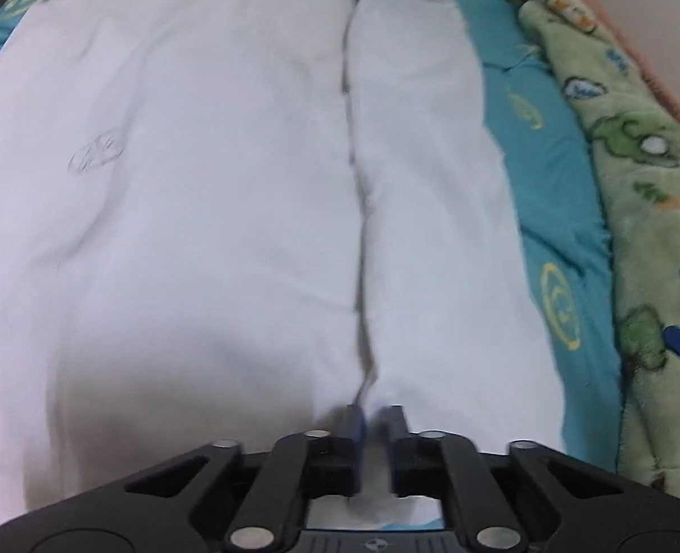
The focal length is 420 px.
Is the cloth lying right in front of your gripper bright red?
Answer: No, it's white.
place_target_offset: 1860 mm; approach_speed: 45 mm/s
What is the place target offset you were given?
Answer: The place target offset is 1860 mm.
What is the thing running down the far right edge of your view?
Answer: It is a fuzzy pale green blanket or cloth with a colourful printed pattern.
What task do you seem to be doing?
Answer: Probably folding or handling a white garment.
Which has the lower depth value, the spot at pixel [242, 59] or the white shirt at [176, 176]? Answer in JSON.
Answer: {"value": "white shirt at [176, 176]"}
